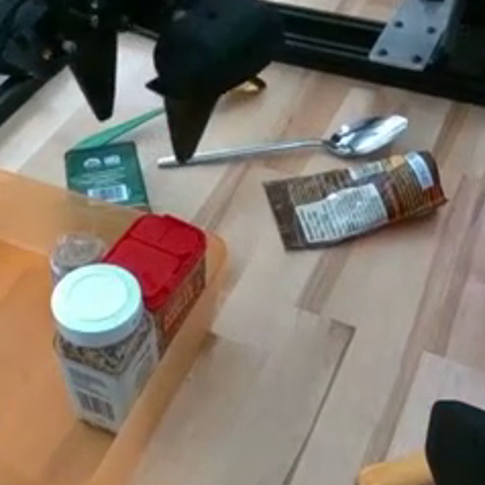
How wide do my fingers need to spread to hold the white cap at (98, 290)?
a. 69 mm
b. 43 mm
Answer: b
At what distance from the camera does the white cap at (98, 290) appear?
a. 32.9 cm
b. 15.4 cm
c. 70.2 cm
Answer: a
